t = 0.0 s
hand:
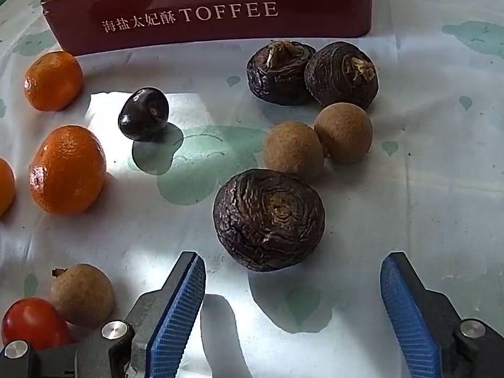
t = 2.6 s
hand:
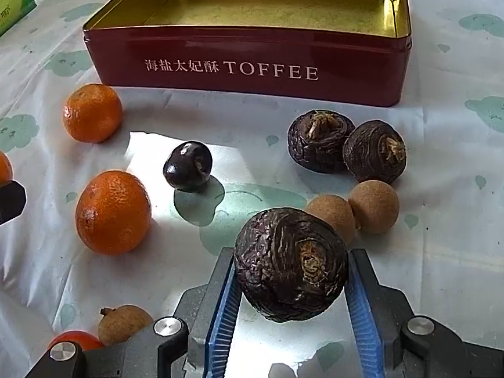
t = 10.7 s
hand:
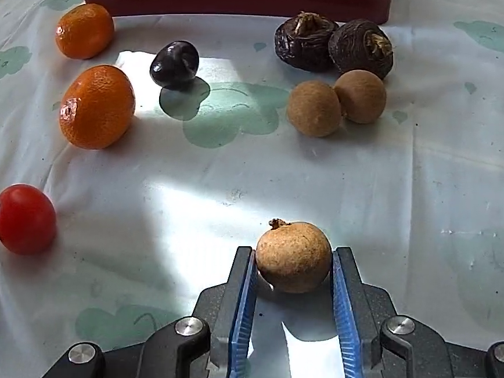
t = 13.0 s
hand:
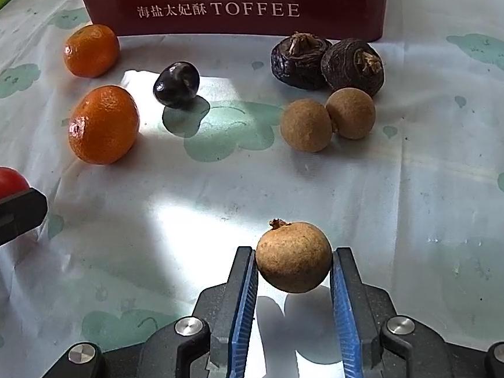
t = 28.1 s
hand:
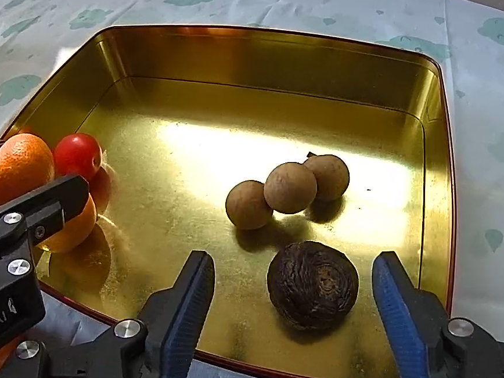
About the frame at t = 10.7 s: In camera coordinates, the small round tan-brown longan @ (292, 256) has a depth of 4.3 in.
